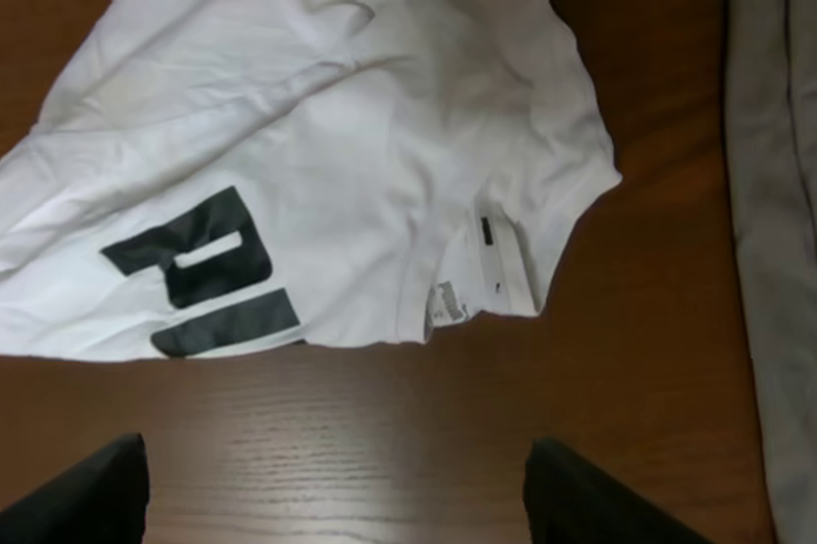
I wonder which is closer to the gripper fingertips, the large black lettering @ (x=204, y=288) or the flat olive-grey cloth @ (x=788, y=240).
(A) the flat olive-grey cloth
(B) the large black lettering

B

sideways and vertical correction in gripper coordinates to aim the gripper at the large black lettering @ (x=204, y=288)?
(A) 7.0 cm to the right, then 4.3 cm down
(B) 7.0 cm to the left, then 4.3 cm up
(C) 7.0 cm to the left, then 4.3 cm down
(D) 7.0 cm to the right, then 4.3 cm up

C

